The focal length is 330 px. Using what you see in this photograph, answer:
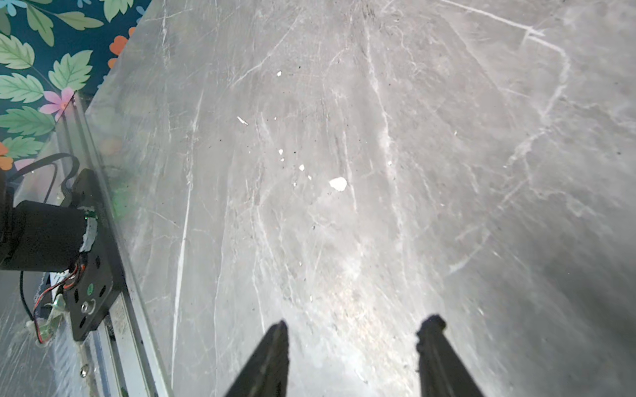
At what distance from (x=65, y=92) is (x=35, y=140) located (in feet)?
0.314

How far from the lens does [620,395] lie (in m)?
0.124

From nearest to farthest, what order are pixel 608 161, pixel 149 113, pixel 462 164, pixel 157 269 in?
pixel 608 161 → pixel 462 164 → pixel 157 269 → pixel 149 113

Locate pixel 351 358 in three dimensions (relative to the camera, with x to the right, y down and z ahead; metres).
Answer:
(0.020, 0.079, 0.191)

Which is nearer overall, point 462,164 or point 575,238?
point 575,238

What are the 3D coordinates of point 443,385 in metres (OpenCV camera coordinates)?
(0.027, 0.037, 0.075)

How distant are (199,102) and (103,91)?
0.898 feet

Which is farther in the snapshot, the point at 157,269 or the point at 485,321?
the point at 157,269

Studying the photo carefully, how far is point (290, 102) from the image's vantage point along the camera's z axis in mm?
265

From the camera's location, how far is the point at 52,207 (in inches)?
14.55

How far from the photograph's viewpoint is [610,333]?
0.127m

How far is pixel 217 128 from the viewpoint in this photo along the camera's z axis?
1.041ft

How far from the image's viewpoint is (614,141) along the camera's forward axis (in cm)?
13.4

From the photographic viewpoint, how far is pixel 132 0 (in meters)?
0.555

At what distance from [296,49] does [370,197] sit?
0.148m

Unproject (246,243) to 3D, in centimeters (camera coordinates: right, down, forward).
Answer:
(-5.1, 3.0, 26.0)

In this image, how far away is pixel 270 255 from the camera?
0.242m

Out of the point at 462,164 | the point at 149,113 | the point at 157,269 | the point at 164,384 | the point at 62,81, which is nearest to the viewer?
the point at 462,164

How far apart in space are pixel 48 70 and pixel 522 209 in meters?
0.699

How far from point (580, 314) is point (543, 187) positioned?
51mm

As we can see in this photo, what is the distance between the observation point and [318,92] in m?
0.249

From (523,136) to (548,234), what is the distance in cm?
4.6

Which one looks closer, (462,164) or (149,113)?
(462,164)
